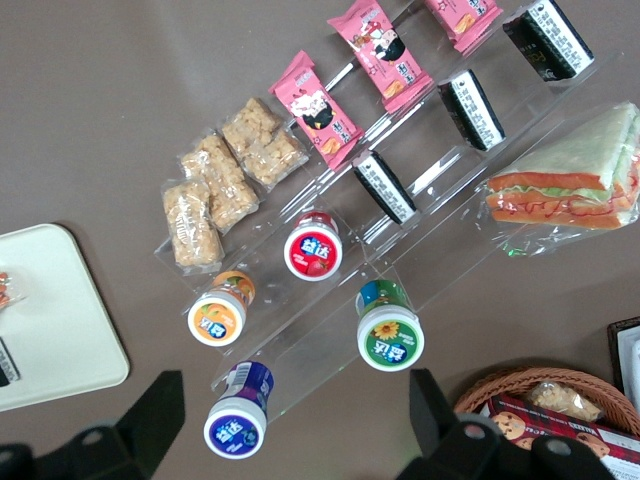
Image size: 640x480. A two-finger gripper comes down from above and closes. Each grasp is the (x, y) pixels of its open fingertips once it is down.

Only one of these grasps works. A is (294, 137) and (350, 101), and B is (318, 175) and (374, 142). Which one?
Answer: A

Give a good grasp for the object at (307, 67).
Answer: [[295, 132], [340, 95]]

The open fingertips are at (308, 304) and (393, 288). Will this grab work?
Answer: No

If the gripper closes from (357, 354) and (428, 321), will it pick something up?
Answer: Yes

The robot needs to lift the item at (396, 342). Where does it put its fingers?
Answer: [[345, 335], [427, 314]]

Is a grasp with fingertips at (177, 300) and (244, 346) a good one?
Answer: Yes

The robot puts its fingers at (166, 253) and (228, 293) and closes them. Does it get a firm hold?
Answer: No

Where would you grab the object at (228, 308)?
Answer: [[191, 291], [253, 327]]

